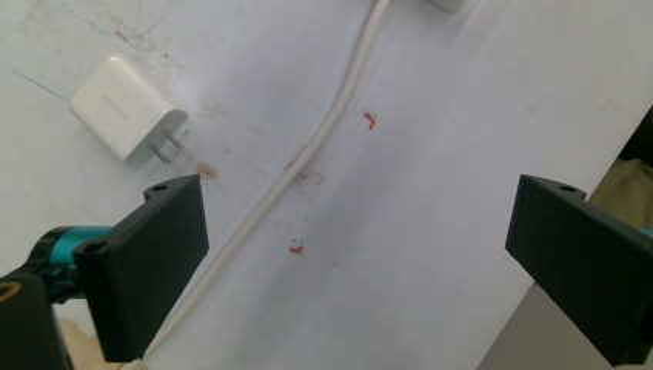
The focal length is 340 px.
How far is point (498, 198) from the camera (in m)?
0.21
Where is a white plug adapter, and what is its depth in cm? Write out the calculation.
Location: (128, 111)
Endpoints: (107, 142), (157, 90)
Span in the image = sqrt((157 - 107)^2 + (142 - 90)^2) = 72 px
True span ≈ 4.3 cm
Distance from the camera = focal length * true span / span in the image = 340 * 4.3 / 72 = 20.3 cm
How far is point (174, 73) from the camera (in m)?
0.22
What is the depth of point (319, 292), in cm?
22.1
